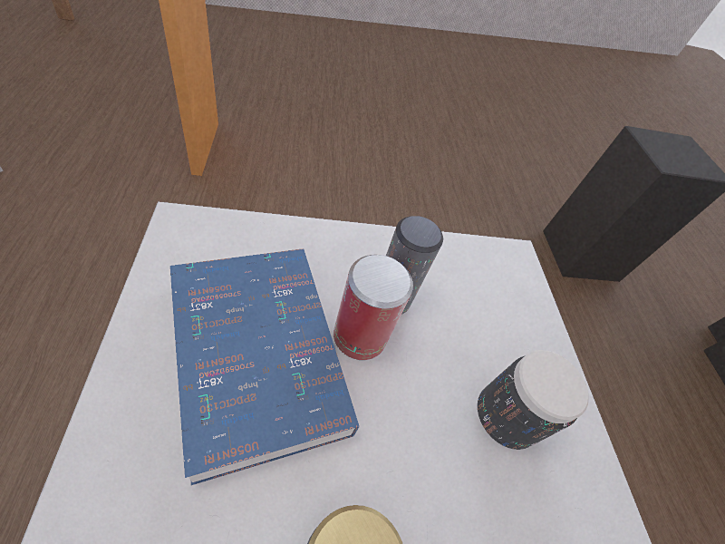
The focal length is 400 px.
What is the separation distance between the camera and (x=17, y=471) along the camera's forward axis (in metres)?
1.01

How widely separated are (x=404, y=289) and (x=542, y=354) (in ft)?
0.51

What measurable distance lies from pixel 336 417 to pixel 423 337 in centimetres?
16.5

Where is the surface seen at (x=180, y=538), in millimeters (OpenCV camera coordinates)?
(-154, 225, 337)

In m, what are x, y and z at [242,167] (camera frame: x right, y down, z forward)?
(-0.563, -0.490, 1.861)

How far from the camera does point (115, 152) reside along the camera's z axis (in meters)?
1.76

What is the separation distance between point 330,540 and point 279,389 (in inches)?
5.36

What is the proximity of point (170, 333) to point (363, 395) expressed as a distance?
22.7cm

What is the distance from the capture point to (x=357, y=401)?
1.433 ft

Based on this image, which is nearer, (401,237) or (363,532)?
(363,532)

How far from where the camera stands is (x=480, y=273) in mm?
589

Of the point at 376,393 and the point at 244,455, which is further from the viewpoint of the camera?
the point at 376,393

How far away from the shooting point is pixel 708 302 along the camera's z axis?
189.2 cm

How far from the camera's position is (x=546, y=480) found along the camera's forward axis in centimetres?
42.3

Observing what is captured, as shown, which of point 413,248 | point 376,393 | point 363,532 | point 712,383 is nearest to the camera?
point 363,532

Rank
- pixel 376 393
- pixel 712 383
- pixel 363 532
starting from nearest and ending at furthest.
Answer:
pixel 363 532
pixel 376 393
pixel 712 383

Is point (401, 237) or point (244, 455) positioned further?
point (401, 237)

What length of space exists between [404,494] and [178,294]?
31.4 cm

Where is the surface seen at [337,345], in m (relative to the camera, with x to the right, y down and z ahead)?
(-0.029, 0.087, 0.466)

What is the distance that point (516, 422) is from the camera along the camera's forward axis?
1.286 feet

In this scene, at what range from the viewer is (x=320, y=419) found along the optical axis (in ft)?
1.26

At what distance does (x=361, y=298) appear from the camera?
14.80 inches

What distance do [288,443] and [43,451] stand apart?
1.08 m
